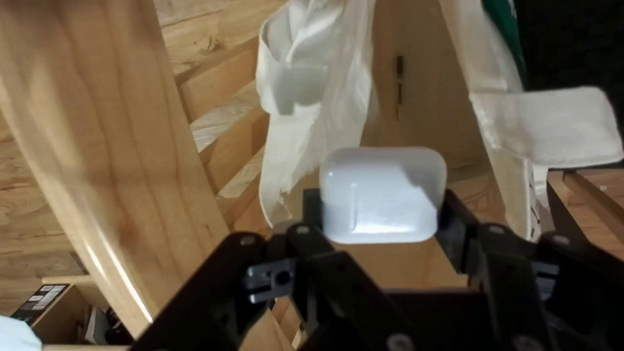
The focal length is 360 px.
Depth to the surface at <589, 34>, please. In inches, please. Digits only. 14.8
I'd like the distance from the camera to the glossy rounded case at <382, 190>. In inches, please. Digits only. 5.9
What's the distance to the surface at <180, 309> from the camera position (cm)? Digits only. 8.6
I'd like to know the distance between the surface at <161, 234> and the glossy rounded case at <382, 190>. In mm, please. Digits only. 101
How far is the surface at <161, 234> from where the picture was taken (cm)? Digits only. 16.3
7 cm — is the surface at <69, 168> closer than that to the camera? no
